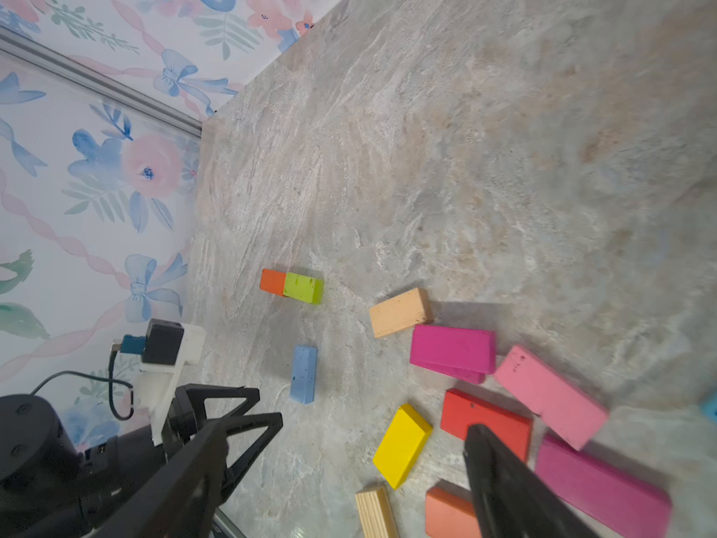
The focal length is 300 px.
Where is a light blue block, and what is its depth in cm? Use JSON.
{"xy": [304, 359], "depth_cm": 36.4}
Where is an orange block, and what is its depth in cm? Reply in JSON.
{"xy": [272, 284], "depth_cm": 42.7}
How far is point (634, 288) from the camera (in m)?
0.190
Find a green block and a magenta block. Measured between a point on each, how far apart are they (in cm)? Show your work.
Green block: at (302, 288), depth ≈ 38.2 cm
Magenta block: at (621, 501), depth ≈ 17.2 cm
Offset in the image plane ≈ 23.9 cm
Depth offset = 38.2 - 17.2 = 21.0 cm
Distance = √(offset in the image plane² + depth offset²) = √(23.9² + 21.0²) = 31.8 cm
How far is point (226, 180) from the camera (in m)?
0.606
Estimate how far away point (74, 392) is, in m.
0.588
